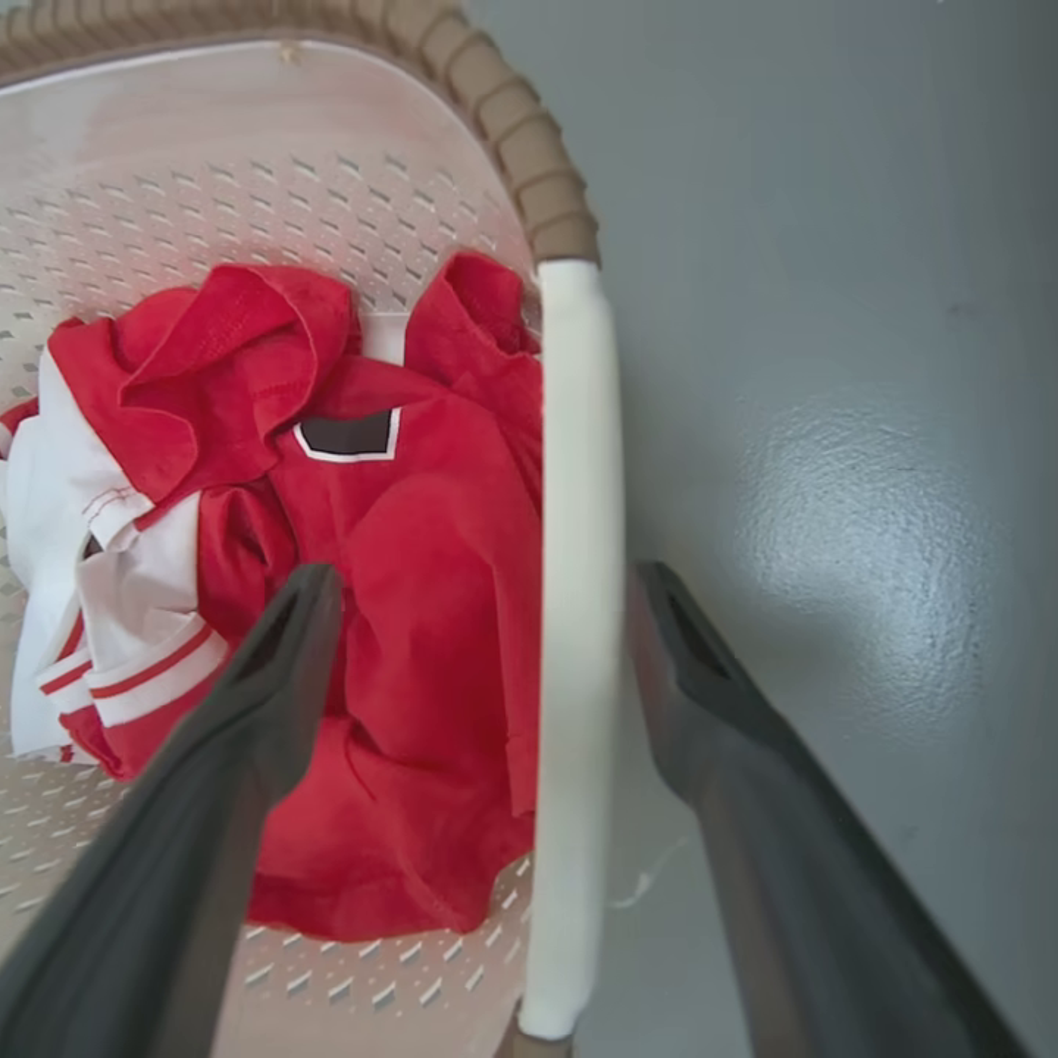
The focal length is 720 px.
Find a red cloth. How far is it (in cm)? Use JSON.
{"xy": [227, 384], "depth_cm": 23.0}
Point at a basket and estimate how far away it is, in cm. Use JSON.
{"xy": [83, 149], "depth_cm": 17.4}
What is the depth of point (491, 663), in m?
0.18
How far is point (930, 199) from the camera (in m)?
0.20
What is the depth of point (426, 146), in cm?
14.8
